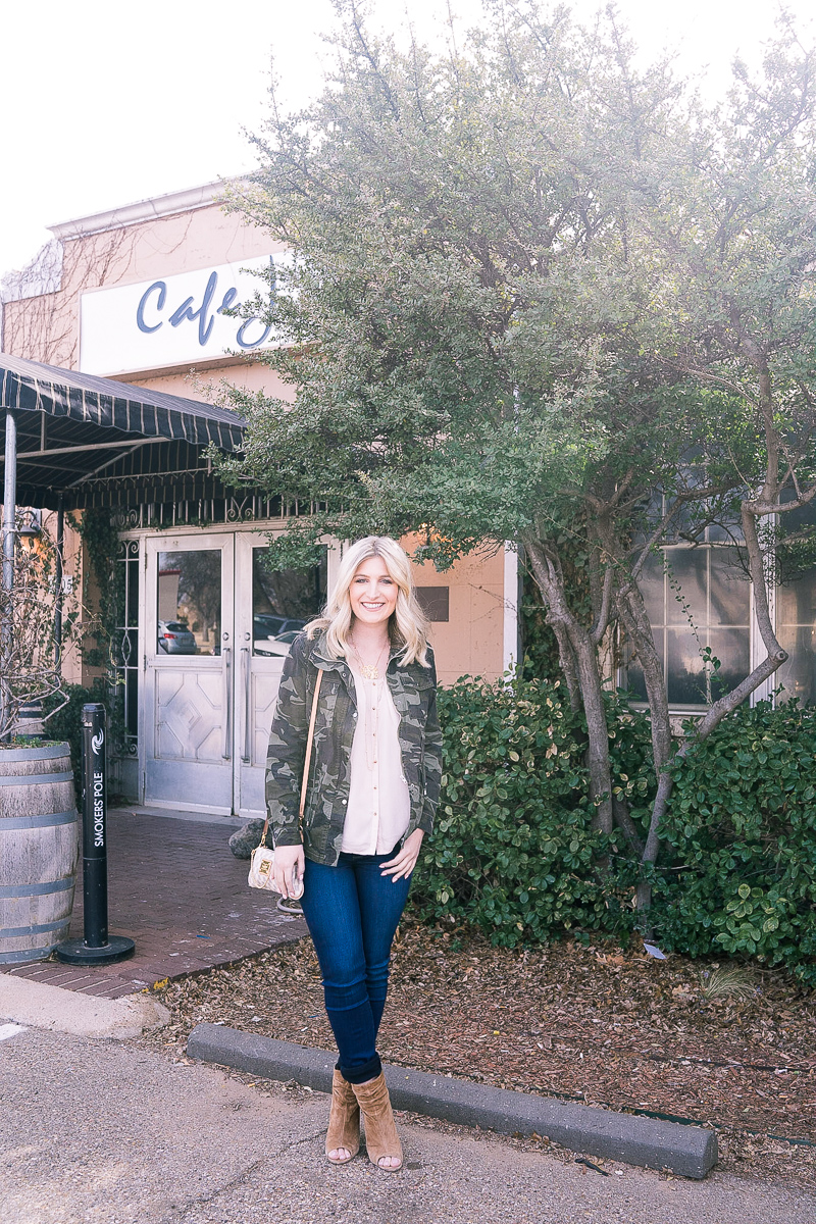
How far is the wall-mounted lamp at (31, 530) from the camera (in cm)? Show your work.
Edges: (30, 507), (30, 553)
Real size ≈ 37.0 cm
Apparent size = 553 - 507 = 46 px
Focal length ≈ 1020 px
Distance = focal length · real size / apparent size = 1020 · 37.0 / 46 = 820.4 cm
